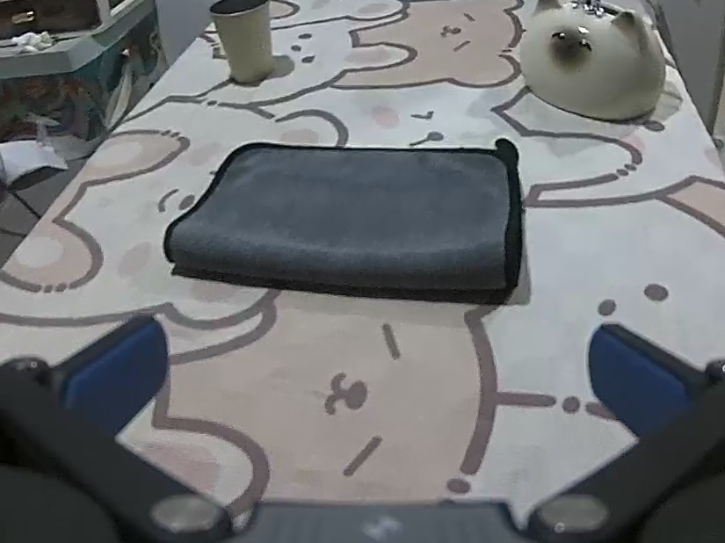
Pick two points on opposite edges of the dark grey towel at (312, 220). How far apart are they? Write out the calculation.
Physical size ≈ 30.6 cm
Edges: (176, 220), (521, 220)
Apparent size = 521 − 176 = 345 px
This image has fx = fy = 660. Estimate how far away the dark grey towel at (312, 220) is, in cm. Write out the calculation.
Depth = focal length × physical size / apparent size = 660 × 30.6 / 345 = 58.5 cm
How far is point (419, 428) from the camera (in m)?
0.411
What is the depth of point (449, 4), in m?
1.019
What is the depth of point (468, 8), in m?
1.003
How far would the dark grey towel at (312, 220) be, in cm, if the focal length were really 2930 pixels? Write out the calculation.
Depth = focal length × physical size / apparent size = 2930 × 30.6 / 345 = 259.9 cm
